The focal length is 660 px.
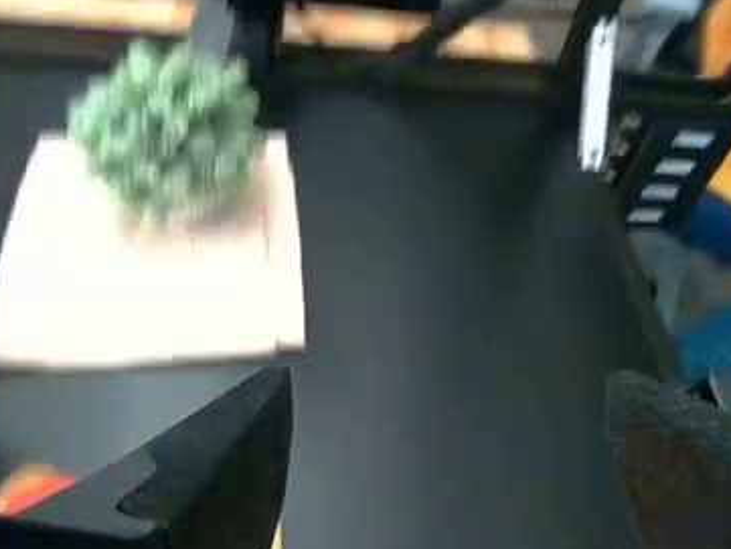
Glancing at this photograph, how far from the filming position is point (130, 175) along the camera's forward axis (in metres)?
0.498

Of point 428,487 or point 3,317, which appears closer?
point 428,487

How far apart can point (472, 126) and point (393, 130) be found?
0.300ft

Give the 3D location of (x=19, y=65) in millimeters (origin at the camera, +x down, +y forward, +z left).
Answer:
(-226, 713, 375)

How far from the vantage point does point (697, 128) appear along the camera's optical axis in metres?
0.790

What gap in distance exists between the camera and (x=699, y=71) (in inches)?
47.21

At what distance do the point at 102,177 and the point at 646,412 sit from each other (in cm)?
49.6

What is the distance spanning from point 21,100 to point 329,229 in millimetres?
359

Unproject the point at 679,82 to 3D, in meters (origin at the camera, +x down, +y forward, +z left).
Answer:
(-0.239, 0.810, -0.390)

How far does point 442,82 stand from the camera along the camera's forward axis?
0.763 m

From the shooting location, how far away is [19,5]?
0.790 meters

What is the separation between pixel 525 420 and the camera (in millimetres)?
494

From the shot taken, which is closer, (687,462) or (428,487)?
(687,462)

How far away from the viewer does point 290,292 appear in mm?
544

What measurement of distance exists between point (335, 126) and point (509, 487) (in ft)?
1.359

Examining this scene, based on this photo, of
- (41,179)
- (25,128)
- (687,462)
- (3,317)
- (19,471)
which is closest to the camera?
(687,462)

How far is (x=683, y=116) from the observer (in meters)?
0.777

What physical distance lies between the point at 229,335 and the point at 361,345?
10.3 centimetres

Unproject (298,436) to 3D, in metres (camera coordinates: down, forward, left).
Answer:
(0.115, 0.466, 0.047)

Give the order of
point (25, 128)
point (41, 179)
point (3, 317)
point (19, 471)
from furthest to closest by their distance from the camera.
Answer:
point (25, 128), point (41, 179), point (3, 317), point (19, 471)

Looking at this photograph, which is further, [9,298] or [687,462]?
[9,298]

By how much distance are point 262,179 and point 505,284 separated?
0.811 feet

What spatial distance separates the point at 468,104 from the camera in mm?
753
